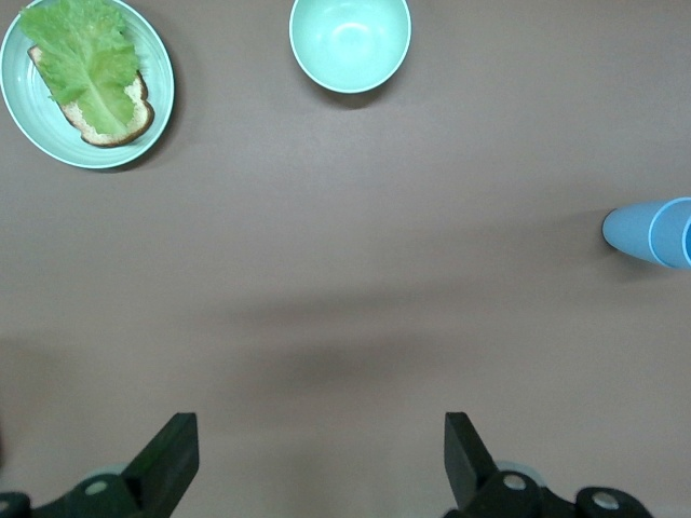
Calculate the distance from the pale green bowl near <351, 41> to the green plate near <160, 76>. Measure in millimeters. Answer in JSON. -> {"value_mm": 236}
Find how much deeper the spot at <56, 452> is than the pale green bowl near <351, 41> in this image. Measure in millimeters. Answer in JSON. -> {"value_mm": 83}
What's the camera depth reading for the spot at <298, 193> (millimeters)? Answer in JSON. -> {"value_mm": 538}
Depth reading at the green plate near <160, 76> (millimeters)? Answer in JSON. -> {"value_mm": 504}
